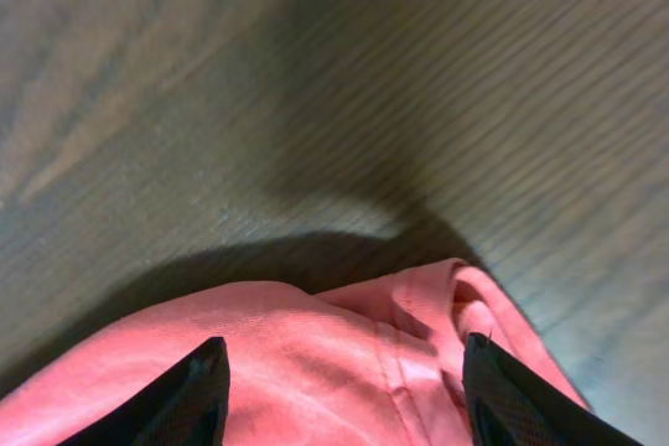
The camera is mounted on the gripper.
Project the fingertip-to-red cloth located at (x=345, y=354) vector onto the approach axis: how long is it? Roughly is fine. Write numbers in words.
Four centimetres.
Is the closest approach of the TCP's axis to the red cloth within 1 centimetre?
No.
